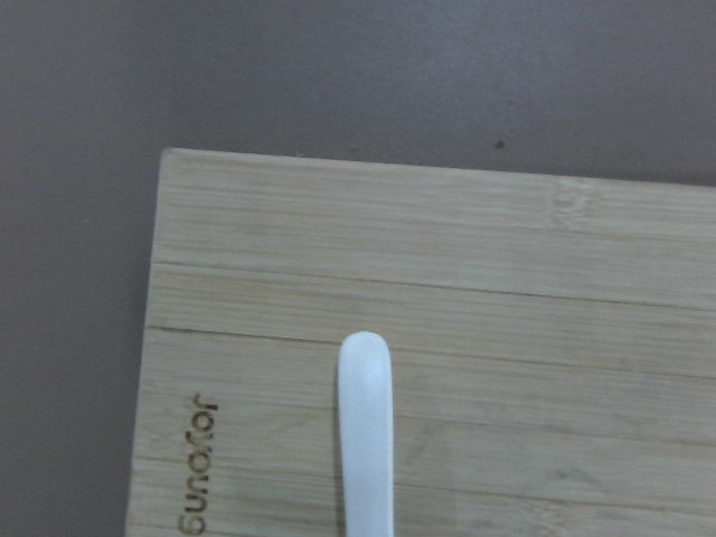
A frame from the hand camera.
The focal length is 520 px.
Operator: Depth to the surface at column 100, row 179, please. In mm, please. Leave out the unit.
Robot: 200
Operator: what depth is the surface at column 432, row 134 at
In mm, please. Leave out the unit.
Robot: 195
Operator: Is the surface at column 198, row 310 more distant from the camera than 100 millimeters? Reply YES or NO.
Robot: YES
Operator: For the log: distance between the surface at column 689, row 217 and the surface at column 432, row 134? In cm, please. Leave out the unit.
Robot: 9.3
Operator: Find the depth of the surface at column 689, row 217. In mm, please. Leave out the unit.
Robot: 174
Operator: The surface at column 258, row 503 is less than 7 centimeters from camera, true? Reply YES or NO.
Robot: NO
